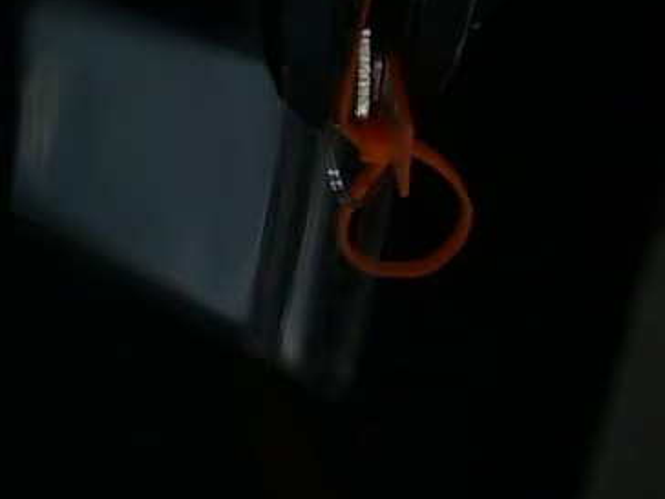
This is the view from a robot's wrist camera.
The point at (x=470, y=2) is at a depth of 80 millimeters.
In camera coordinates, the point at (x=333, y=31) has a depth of 83 millimeters.
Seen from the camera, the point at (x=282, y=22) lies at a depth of 80 millimeters.
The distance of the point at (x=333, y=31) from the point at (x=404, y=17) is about 8 millimeters.
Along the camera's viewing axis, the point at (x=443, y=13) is 81 millimeters out.
